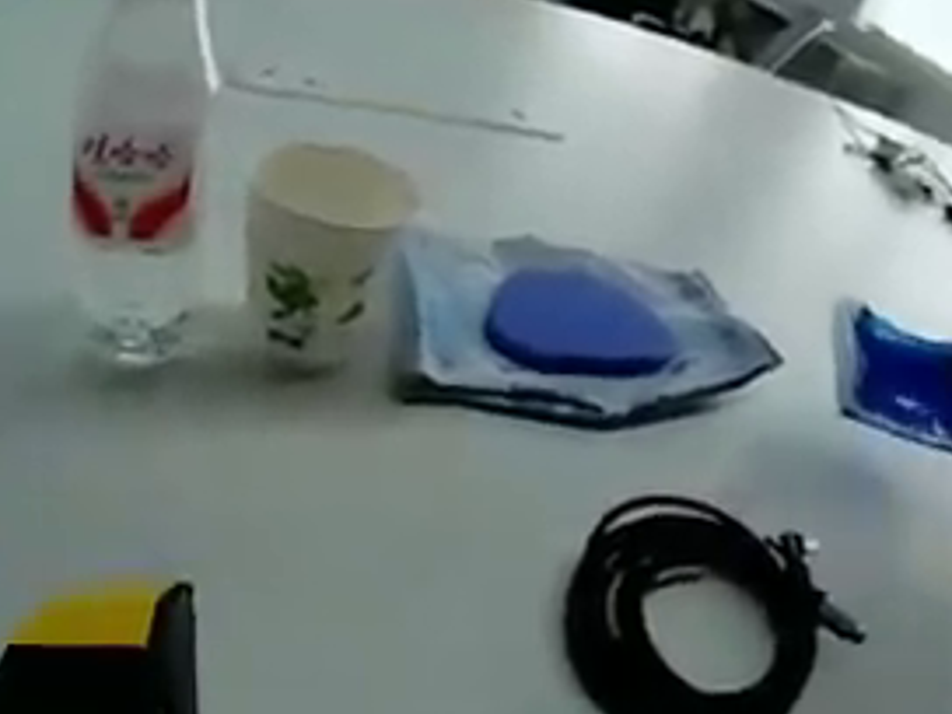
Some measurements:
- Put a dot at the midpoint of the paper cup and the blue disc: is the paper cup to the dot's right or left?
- left
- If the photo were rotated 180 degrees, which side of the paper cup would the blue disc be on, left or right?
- left
